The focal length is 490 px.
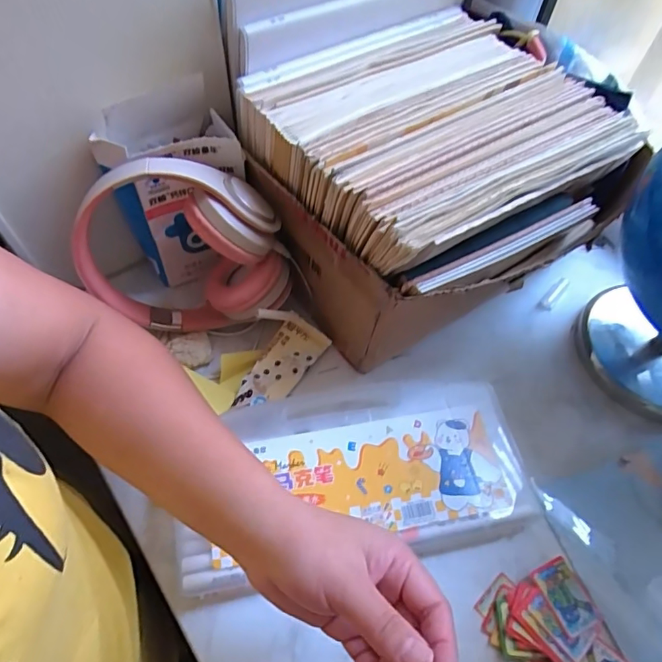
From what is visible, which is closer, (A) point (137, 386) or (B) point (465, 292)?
(A) point (137, 386)

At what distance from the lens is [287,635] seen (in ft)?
1.21

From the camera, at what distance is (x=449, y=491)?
1.311 ft

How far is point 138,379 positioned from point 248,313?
0.16 m

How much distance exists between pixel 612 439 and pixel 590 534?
0.307ft

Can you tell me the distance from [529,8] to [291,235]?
1.378 feet

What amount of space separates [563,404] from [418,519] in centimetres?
19.8

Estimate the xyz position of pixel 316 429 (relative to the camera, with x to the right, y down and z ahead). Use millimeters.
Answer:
(-13, 84, 417)

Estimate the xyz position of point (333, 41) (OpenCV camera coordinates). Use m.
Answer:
(0.003, -0.267, 0.453)

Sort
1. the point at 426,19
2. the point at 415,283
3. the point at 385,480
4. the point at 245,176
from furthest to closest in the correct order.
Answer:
the point at 426,19, the point at 245,176, the point at 385,480, the point at 415,283

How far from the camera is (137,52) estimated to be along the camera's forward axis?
452mm

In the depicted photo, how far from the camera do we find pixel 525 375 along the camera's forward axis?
49.0 centimetres

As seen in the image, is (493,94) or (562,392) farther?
(562,392)

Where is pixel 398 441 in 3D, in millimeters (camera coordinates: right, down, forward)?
(57, 94, 417)

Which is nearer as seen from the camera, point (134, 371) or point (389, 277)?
point (134, 371)

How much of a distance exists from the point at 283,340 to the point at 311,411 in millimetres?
76

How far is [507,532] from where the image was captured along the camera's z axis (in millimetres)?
401

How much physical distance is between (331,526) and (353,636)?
2.85 inches

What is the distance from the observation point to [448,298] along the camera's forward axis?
37.9cm

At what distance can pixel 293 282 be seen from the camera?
1.618 ft

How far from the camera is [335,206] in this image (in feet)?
1.23

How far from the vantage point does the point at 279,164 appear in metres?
0.41

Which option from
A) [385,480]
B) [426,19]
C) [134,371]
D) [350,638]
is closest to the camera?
[350,638]
